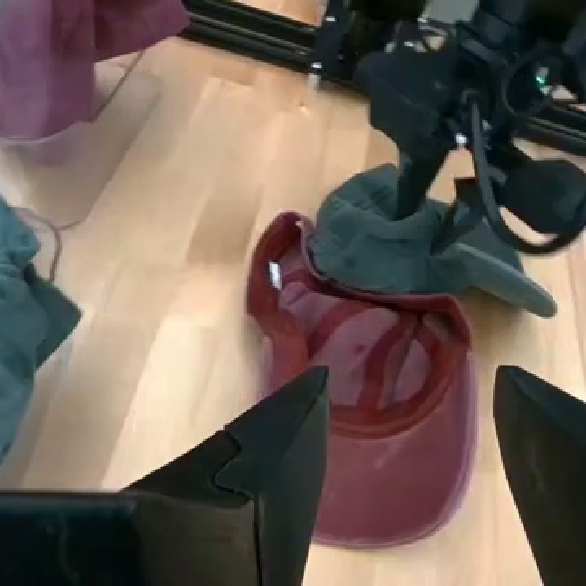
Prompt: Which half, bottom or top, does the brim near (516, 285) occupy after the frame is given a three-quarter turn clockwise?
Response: top

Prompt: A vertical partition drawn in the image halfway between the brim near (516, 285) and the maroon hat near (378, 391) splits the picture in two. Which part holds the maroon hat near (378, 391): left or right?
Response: left

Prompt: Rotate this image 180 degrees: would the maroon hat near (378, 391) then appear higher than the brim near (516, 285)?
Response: yes

